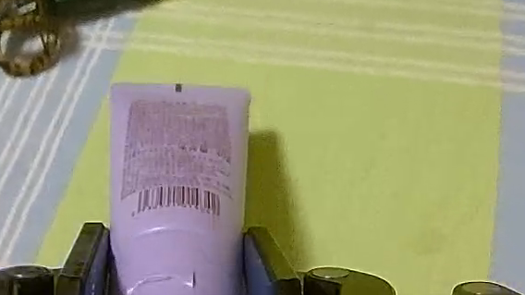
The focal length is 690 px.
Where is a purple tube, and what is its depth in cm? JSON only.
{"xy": [177, 177], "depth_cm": 14.0}
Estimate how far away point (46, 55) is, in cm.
28.0
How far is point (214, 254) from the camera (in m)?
0.126
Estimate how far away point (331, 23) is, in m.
0.267
